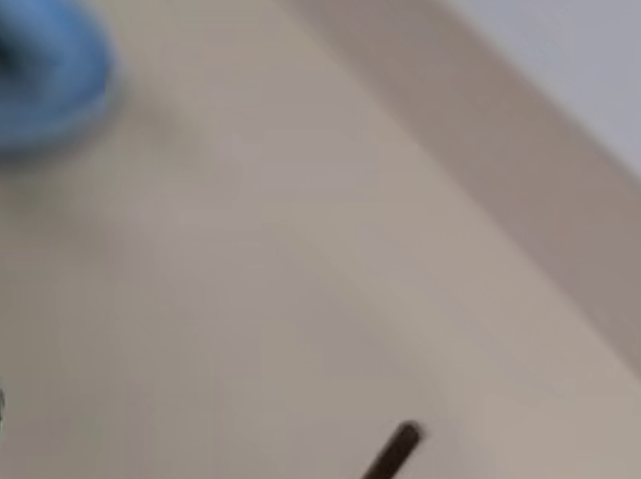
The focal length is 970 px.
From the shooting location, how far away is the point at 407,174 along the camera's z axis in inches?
23.99

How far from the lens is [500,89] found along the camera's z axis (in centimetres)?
77.6

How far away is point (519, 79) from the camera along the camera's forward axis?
769mm

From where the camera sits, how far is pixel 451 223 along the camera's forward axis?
58.2cm

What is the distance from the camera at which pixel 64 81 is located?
489 millimetres
